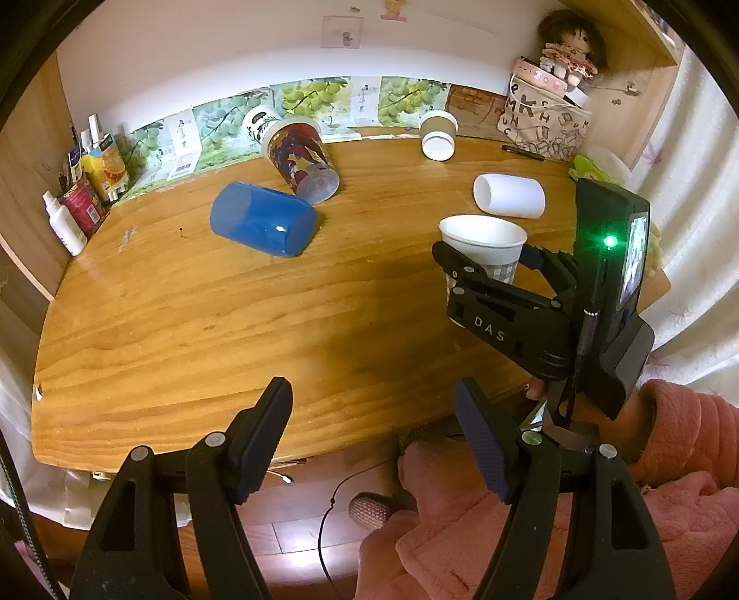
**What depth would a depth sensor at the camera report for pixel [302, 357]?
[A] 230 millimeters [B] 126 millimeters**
A

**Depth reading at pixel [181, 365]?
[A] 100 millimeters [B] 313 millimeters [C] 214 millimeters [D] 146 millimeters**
C

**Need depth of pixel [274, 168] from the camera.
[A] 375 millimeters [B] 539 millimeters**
A

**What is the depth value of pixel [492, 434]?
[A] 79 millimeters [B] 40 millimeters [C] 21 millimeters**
A

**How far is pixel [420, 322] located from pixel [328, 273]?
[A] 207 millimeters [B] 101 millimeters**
B

